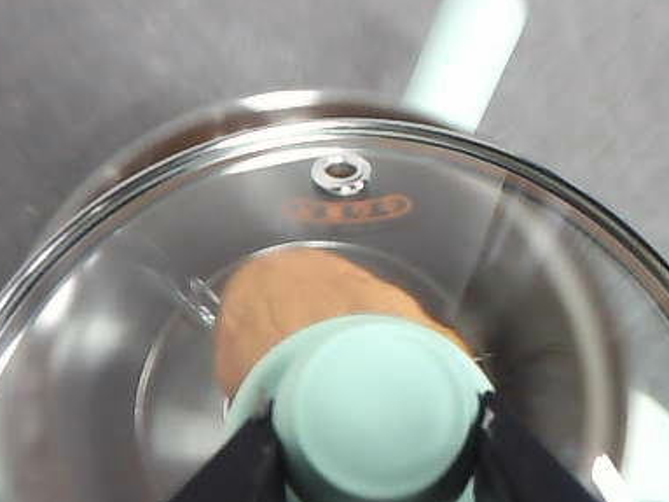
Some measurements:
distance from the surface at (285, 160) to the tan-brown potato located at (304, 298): 0.033 m.
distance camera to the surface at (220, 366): 0.187 m.
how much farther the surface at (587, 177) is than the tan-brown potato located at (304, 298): 0.199 m.
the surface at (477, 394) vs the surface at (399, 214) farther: The surface at (399, 214).
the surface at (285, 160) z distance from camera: 0.182 m.
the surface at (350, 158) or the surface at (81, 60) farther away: The surface at (81, 60).
